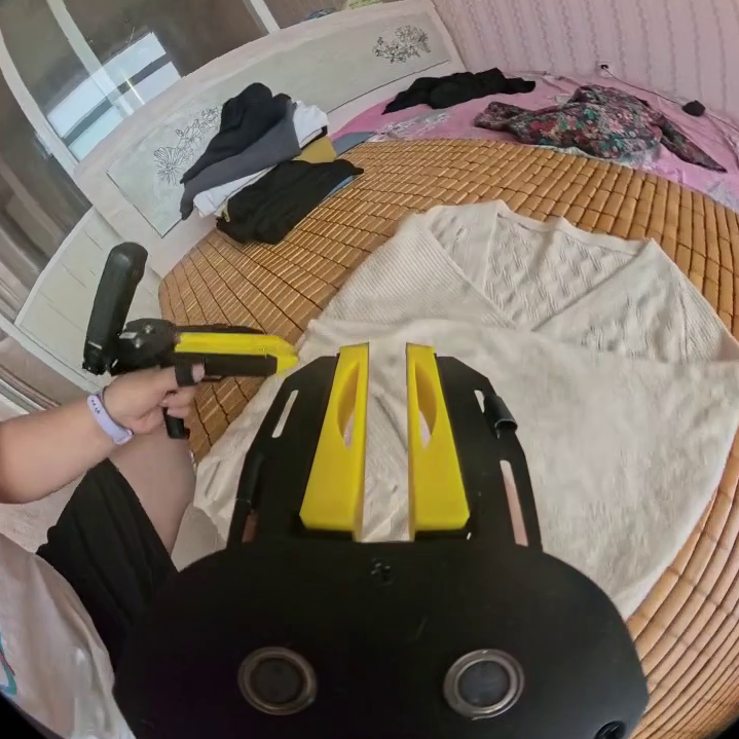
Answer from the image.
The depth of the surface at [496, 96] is 66.9 cm.
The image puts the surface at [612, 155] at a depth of 32.4 cm.
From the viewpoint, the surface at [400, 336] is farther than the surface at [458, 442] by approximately 23.2 cm.
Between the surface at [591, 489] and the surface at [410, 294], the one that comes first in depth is the surface at [591, 489].
